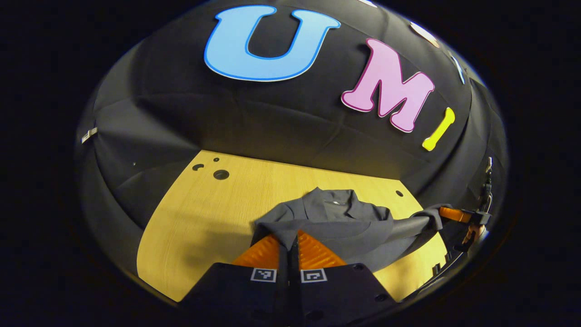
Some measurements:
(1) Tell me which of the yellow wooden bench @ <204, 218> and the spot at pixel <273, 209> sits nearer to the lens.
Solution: The yellow wooden bench @ <204, 218>.
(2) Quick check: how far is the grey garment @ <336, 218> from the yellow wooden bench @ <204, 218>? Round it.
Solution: 15 inches.
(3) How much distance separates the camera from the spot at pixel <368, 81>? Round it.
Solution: 10 inches.
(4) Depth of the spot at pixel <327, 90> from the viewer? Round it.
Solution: 12 inches.
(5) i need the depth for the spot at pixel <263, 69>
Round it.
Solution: 9 inches.
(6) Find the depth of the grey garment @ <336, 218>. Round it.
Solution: 16 inches.
